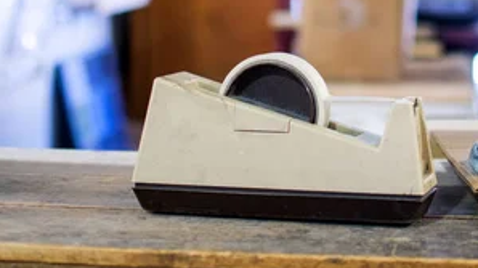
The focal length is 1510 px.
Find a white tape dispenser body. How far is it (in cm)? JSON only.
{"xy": [278, 150], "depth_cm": 124.6}
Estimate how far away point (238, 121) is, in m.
1.256
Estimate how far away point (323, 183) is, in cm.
123.5
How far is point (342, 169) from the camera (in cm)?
123.3
